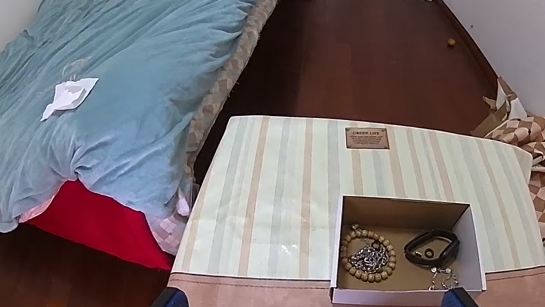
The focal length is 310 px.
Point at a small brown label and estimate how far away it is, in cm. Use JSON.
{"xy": [359, 138], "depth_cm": 53.3}
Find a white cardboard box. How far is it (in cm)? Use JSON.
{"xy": [401, 220], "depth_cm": 41.4}
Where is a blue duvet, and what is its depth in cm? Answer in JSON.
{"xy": [149, 22], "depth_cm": 61.3}
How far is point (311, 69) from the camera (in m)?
1.424
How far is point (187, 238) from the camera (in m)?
0.434
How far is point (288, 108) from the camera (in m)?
1.265
